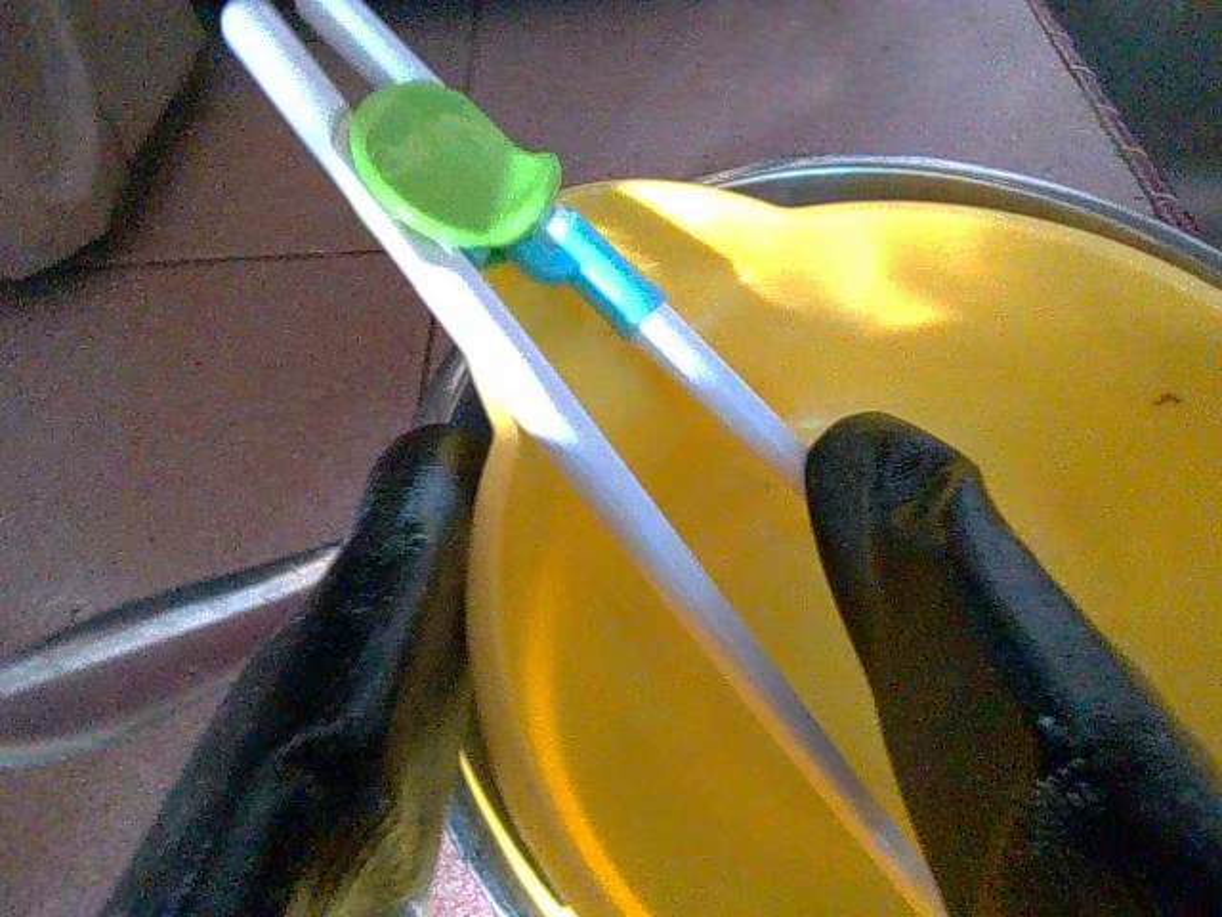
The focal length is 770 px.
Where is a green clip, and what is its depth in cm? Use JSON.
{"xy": [449, 167], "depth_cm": 10.6}
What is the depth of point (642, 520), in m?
0.095
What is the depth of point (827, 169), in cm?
15.8
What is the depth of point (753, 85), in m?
0.226
